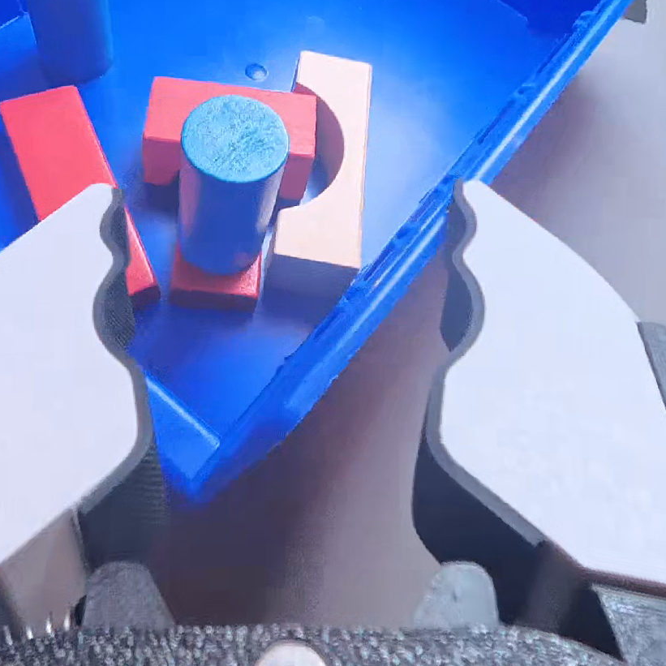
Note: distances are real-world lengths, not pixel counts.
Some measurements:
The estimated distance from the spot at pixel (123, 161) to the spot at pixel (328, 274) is 9.5 centimeters.
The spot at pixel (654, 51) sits 33.3 centimeters from the camera.
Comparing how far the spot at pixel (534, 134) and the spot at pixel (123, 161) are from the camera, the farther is the spot at pixel (534, 134).
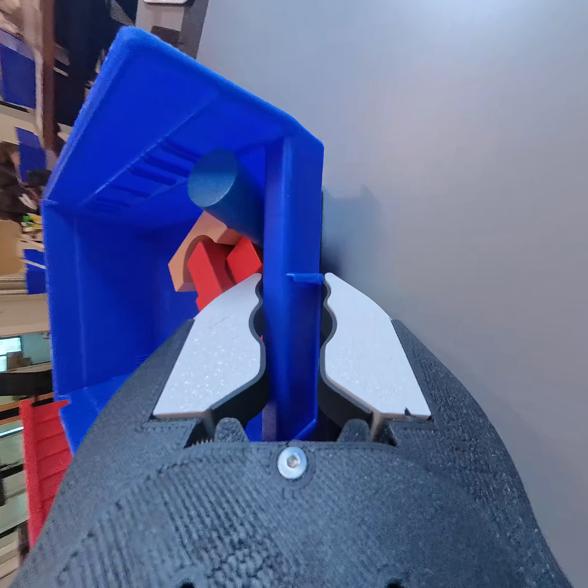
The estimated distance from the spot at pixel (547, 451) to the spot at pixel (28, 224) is 236.7 centimeters.
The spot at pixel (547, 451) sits 9.0 centimeters from the camera.
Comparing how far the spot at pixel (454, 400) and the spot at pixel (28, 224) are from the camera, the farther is the spot at pixel (28, 224).
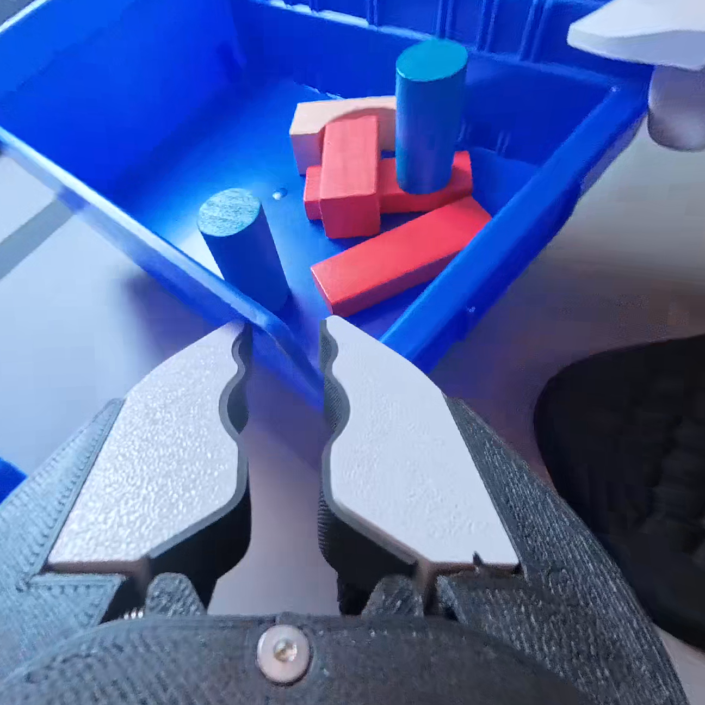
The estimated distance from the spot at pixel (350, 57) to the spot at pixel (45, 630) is 32.0 centimeters.
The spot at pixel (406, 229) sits 23.0 centimeters from the camera.
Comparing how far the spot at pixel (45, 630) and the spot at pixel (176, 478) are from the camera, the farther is the spot at pixel (176, 478).
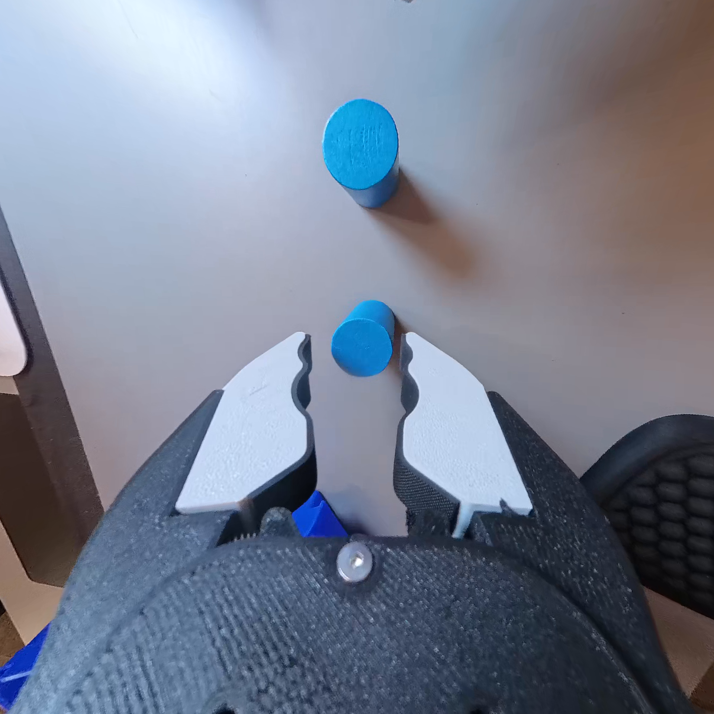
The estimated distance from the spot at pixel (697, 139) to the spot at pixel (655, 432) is 15.9 centimeters.
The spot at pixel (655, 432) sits 18.6 centimeters from the camera.
